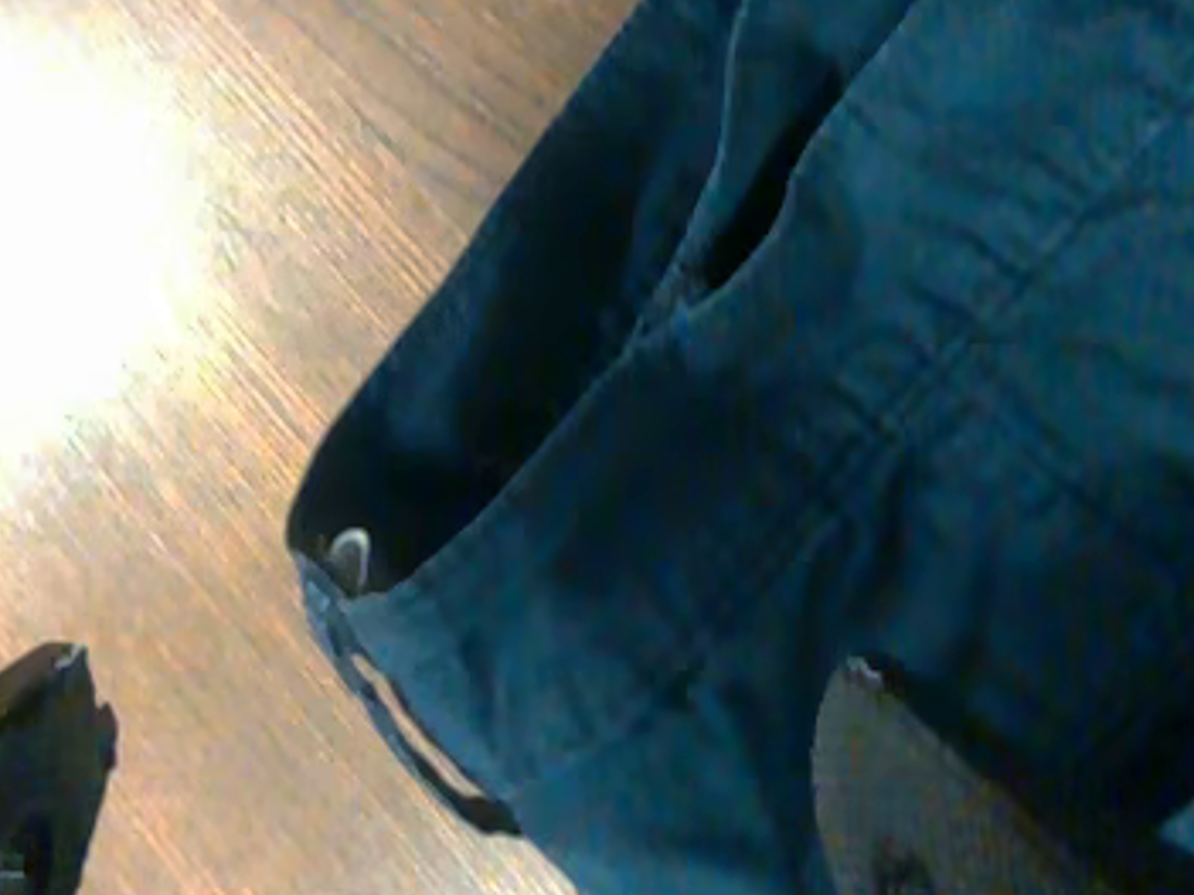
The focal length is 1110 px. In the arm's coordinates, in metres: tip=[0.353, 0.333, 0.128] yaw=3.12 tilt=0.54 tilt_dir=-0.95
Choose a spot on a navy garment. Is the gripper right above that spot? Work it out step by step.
Navy garment: at (981, 348)
Spot straight below the gripper: (648, 509)
Offset right in the picture ≈ 0.050 m
Offset up in the picture ≈ 0.027 m
Picture right, in the arm's axes = (cos(yaw), sin(yaw)) = (cos(3.12), sin(3.12)) = (-1.000, 0.022)
Picture up, in the arm's axes = (-sin(yaw), cos(yaw)) = (-0.022, -1.000)
Move = offset right × picture right + offset up × picture up = 0.050 × (-1.000, 0.022) + 0.027 × (-0.022, -1.000) = (-0.051, -0.026) m
New position = tip + move = (0.353, 0.333) + (-0.051, -0.026) = (0.302, 0.307) m
Distance to move = √((-0.051)² + (-0.026)²) = 0.057 m
Lined up (within 0.02 m)? 0.057 ≥ 0.02, so no
